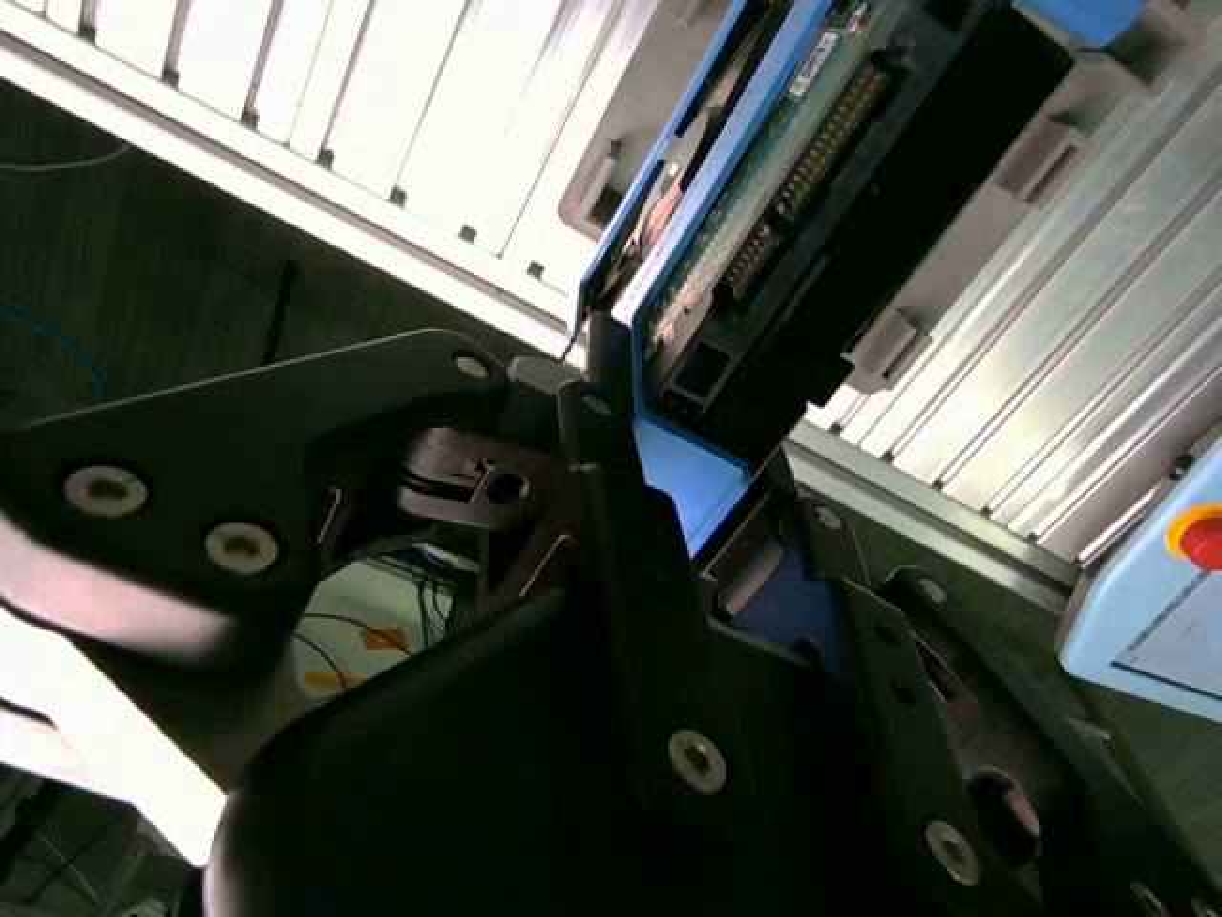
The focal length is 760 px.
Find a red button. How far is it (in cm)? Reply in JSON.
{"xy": [1203, 535], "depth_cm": 41.4}
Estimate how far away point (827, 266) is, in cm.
11.7
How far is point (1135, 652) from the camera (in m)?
0.478
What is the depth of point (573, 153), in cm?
37.7
